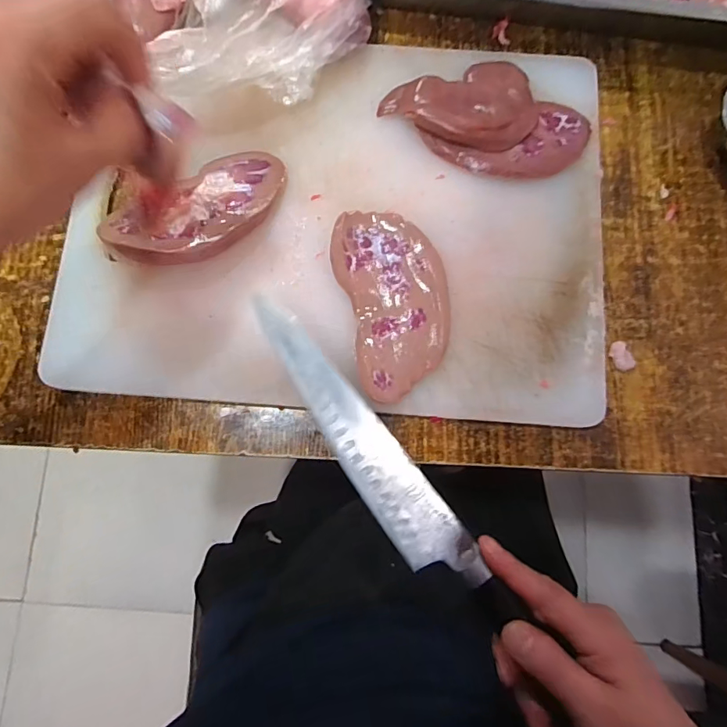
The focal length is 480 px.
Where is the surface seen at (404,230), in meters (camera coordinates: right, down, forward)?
(0.029, -0.092, 0.331)

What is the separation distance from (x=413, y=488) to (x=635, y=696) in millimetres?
156

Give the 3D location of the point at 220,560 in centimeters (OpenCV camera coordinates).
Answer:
(-16.4, 22.4, 54.2)

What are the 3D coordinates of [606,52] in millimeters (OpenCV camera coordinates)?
(201, -257, 394)

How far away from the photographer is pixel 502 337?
1.093 ft

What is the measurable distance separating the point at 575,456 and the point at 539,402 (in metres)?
0.05

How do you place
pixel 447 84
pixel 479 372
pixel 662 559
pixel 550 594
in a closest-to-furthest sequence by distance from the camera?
pixel 550 594, pixel 479 372, pixel 447 84, pixel 662 559

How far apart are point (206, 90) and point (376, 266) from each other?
16.6cm

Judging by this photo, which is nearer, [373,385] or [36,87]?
[36,87]

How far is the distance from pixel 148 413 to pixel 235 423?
63mm

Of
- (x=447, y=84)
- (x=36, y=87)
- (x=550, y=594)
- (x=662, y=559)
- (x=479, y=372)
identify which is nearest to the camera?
(x=36, y=87)

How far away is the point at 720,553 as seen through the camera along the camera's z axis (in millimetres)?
967

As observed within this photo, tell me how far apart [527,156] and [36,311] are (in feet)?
1.25

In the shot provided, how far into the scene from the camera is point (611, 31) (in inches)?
15.39

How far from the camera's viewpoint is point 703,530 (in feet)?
3.30

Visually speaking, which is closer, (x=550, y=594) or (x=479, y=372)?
(x=550, y=594)

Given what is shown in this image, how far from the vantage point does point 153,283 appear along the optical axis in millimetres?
339

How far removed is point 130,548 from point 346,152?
1050mm

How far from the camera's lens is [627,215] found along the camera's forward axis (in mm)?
366

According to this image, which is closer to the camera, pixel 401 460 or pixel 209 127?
pixel 401 460

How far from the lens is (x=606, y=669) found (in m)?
0.26

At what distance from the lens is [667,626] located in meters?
1.01

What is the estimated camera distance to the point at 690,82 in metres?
0.39
